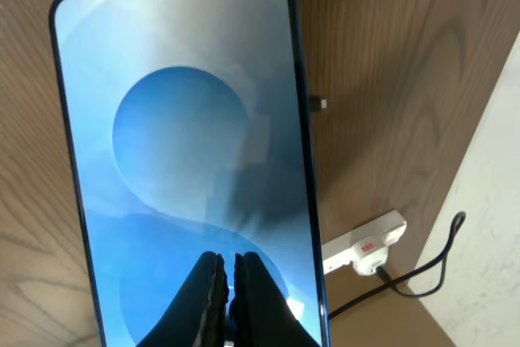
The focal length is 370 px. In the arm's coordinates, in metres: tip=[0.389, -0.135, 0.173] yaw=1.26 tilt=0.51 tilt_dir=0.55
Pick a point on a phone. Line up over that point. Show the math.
Phone: at (175, 37)
Where the gripper would land: (193, 210)
Gap right in the picture ≈ 0.007 m (measured parallel to the ground, though from here the point appears left of the landing spot)
Gap up in the picture ≈ 0.040 m
Picture right, in the arm's axes = (cos(yaw), sin(yaw)) = (cos(1.26), sin(1.26)) = (0.306, 0.952)
Picture up, in the arm's axes = (-sin(yaw), cos(yaw)) = (-0.952, 0.306)
Move = gap right * picture right + gap up * picture up = 0.007 * (0.306, 0.952) + 0.040 * (-0.952, 0.306) = (-0.036, 0.019) m
New position = tip + move = (0.389, -0.135) + (-0.036, 0.019) = (0.353, -0.116) m
Length of the move = sqrt((-0.036)^2 + 0.019^2) = 0.041 m
Lined up before moving (within 0.02 m)? 0.041 >= 0.02, so no
